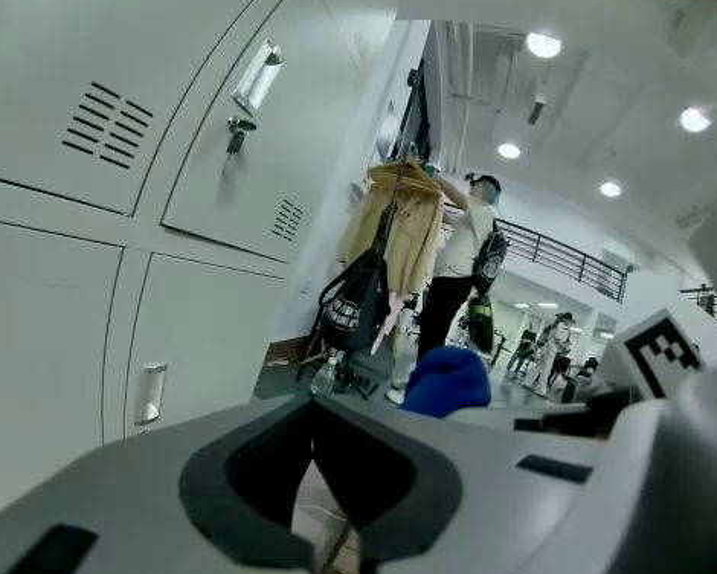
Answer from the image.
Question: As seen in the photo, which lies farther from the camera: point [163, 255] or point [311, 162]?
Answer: point [311, 162]

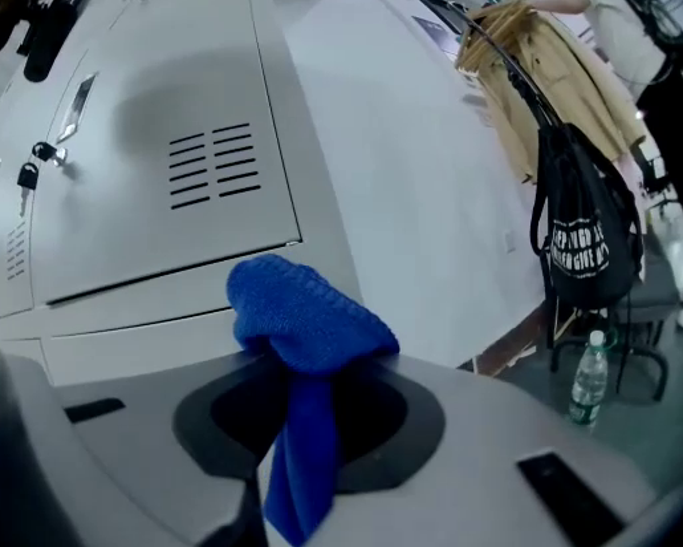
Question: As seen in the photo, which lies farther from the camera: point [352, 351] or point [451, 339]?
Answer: point [451, 339]

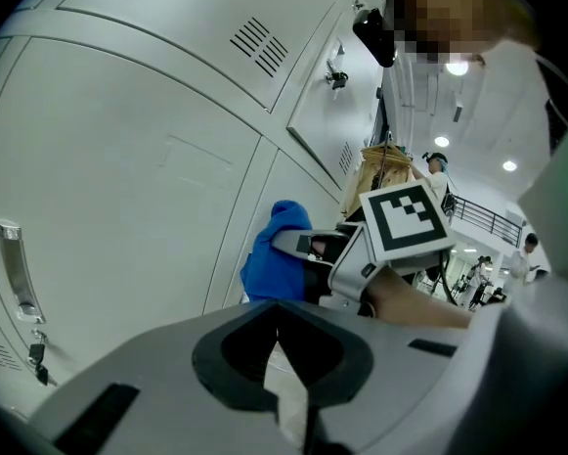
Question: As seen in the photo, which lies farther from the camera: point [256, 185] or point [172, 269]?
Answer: point [256, 185]

